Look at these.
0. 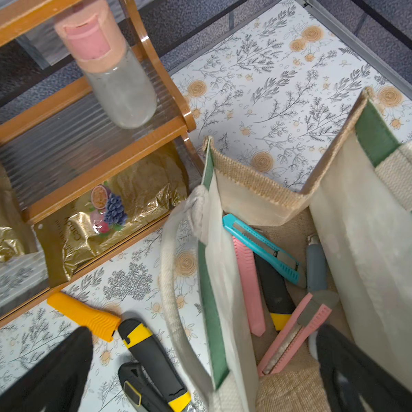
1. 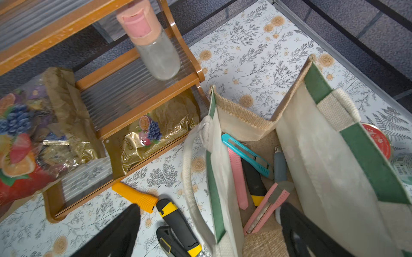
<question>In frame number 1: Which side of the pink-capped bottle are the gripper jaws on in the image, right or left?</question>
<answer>Right.</answer>
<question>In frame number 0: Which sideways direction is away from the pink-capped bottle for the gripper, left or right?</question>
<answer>Right.</answer>
